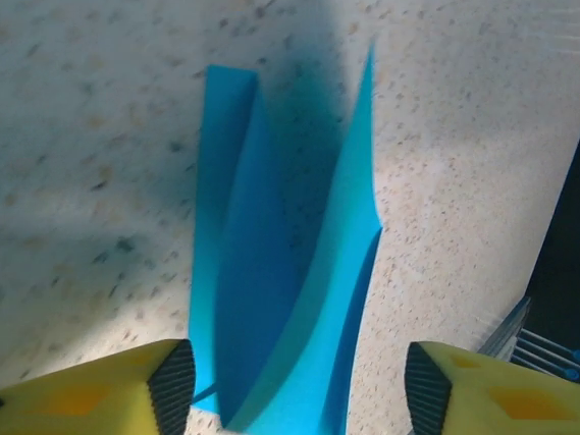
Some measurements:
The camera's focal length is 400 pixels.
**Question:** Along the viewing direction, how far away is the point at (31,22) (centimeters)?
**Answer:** 6.8 centimeters

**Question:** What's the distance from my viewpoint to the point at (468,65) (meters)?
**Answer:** 0.197 meters

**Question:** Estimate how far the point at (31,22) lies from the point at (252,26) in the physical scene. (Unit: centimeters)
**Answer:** 5.0 centimeters

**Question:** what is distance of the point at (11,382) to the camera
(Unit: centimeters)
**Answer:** 8.6 centimeters

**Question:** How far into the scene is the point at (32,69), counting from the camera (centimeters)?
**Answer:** 7.1 centimeters

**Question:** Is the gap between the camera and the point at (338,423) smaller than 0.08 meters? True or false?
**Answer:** false

